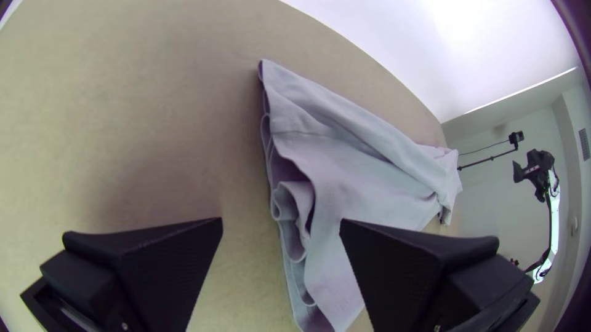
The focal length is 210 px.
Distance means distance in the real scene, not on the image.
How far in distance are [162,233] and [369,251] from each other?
0.078m

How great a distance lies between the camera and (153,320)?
44 mm

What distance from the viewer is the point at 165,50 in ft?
0.386

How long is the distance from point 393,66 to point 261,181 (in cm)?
46.2

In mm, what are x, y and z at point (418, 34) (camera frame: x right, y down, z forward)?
(284, -280, 308)

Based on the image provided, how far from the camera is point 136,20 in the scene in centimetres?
10.4

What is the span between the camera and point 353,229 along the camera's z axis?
9.3 cm

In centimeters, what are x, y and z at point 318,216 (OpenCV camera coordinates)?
(2.2, 2.9, 12.5)

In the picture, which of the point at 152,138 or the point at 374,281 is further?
the point at 152,138

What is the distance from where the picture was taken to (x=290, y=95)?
0.148 meters

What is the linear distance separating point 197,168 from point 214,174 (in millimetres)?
11

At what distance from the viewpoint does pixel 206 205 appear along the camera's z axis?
0.116 metres

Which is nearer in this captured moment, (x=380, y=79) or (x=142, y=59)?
(x=142, y=59)

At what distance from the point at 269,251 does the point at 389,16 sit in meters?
0.406

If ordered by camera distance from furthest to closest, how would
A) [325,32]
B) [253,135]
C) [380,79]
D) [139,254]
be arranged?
1. [380,79]
2. [325,32]
3. [253,135]
4. [139,254]

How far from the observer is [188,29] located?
0.431 feet

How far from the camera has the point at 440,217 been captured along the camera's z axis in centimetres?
38.9
